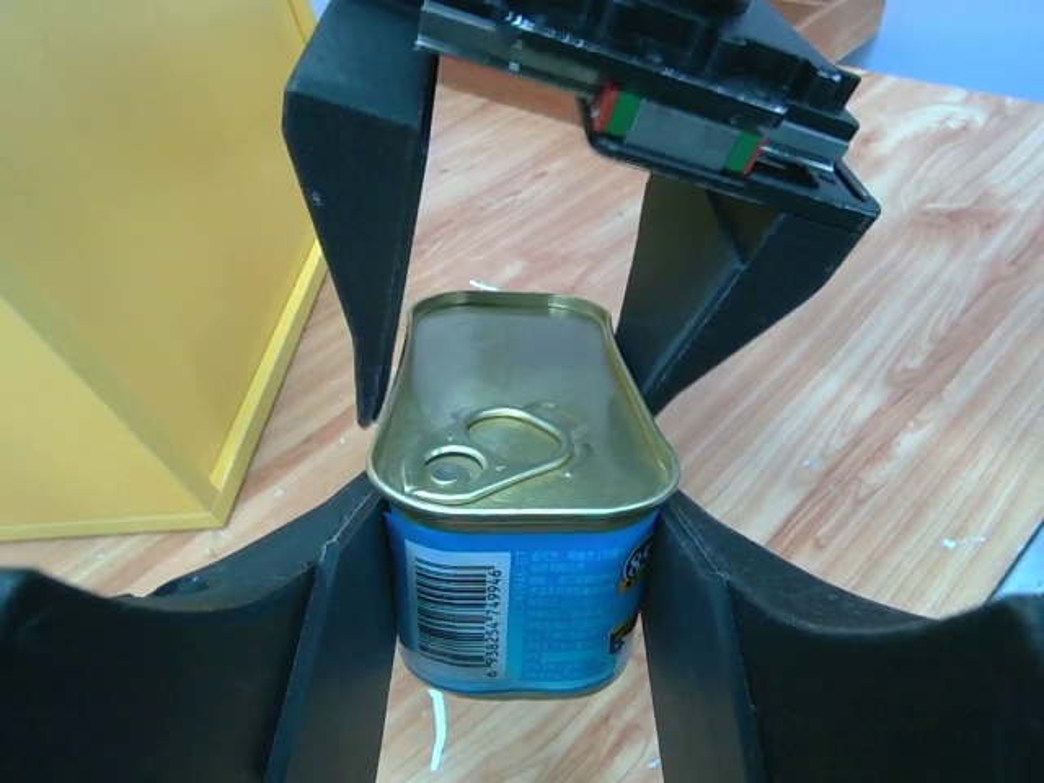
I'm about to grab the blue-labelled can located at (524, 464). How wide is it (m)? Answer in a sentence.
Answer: The span of the blue-labelled can located at (524, 464) from edge to edge is 0.051 m.
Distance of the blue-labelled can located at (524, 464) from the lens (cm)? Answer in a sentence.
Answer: The estimated depth of the blue-labelled can located at (524, 464) from the camera is 11.1 cm.
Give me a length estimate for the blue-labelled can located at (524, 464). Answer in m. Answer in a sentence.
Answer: At its longest, the blue-labelled can located at (524, 464) measures roughly 0.097 m.
